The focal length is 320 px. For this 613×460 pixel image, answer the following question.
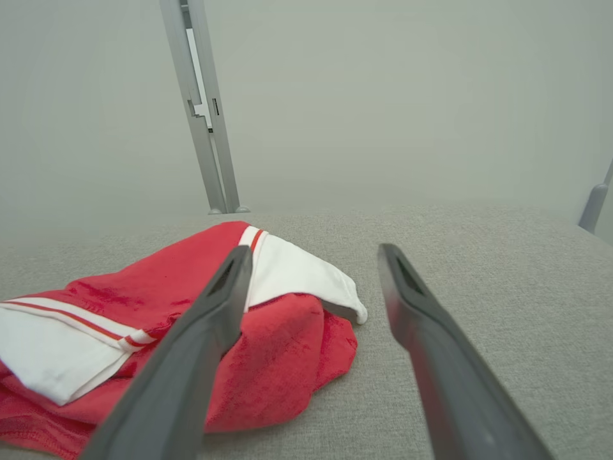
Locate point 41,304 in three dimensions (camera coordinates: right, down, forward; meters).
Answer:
(-0.196, 0.055, 0.227)

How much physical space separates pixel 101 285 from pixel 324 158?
0.583 meters

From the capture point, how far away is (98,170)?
753 millimetres

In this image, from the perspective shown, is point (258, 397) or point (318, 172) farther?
point (318, 172)

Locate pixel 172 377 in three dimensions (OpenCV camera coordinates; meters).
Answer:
(-0.027, 0.030, 0.063)

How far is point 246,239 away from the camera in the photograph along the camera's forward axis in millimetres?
261

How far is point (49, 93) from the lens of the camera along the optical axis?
2.193 feet

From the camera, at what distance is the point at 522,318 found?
0.260 metres

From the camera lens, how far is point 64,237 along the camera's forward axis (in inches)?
17.45

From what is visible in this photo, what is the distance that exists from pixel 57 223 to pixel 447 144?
3.305ft

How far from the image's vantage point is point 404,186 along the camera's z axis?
2.584ft

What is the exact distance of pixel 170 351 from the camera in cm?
6.9

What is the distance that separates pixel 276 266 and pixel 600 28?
33.69 inches

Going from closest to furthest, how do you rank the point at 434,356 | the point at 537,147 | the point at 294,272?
the point at 434,356, the point at 294,272, the point at 537,147

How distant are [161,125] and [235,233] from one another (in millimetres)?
565

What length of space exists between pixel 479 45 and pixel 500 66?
0.215 feet

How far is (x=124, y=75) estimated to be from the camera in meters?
0.657

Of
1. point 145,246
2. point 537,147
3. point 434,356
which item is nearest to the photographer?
point 434,356

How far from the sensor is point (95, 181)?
30.15 inches

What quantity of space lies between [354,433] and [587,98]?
2.891ft

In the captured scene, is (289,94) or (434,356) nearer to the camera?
(434,356)

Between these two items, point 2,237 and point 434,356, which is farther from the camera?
point 2,237

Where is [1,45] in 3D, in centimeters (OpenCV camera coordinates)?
(-63.7, -38.6, 62.0)
